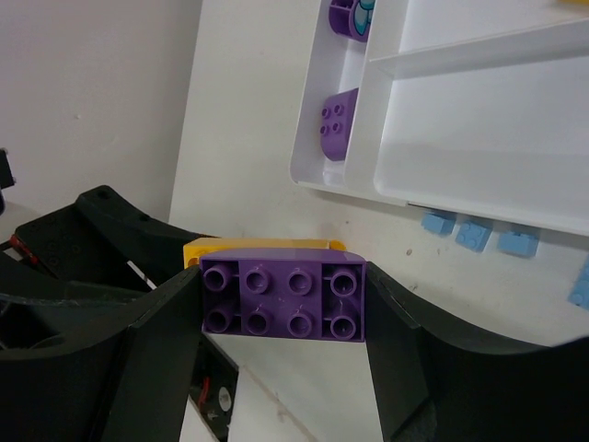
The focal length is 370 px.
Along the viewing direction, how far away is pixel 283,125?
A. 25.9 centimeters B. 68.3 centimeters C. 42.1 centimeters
C. 42.1 centimeters
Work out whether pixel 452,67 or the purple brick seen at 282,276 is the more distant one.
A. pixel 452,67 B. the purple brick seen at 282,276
A. pixel 452,67
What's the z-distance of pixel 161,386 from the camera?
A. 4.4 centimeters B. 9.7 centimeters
B. 9.7 centimeters
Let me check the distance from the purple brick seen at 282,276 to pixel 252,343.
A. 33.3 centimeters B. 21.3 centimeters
A. 33.3 centimeters
